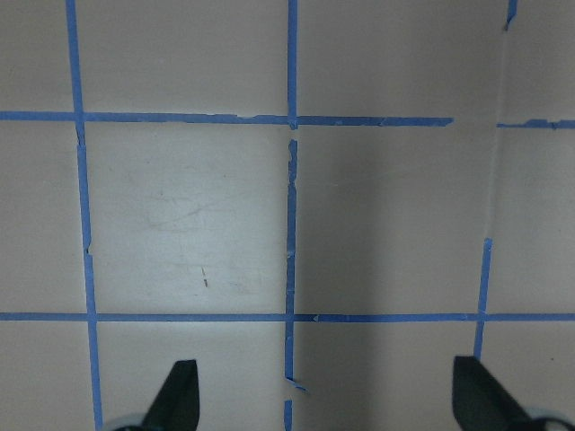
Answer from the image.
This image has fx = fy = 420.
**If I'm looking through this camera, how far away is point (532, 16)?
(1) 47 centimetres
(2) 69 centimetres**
(1)

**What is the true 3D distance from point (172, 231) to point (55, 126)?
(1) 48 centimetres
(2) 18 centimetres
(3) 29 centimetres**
(2)

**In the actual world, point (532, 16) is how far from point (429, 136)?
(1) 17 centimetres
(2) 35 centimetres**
(1)

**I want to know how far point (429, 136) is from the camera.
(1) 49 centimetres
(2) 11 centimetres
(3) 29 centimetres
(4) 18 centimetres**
(1)

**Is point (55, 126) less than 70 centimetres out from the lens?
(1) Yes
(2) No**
(1)

